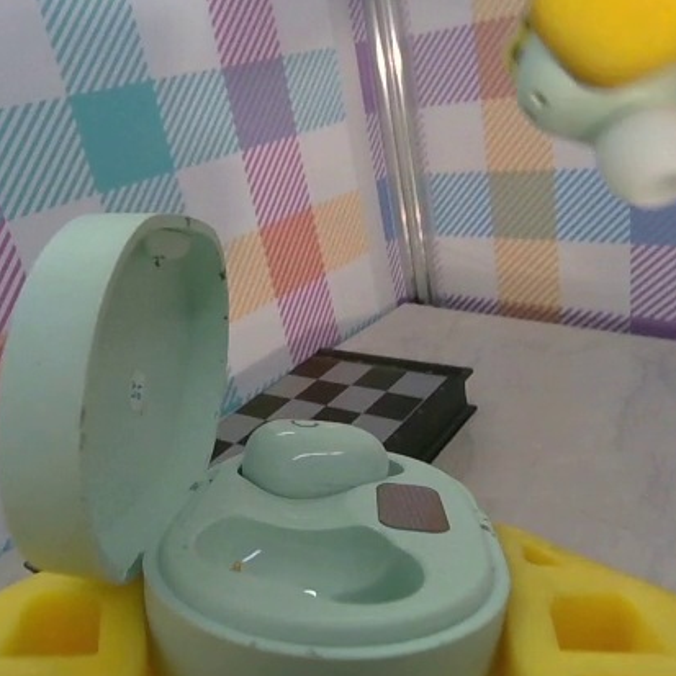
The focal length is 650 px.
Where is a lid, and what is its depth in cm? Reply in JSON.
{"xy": [92, 303], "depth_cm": 5.6}
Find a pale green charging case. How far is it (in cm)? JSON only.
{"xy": [313, 619], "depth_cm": 5.5}
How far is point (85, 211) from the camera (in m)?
0.591
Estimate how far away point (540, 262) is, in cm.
82.1
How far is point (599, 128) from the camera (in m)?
0.079
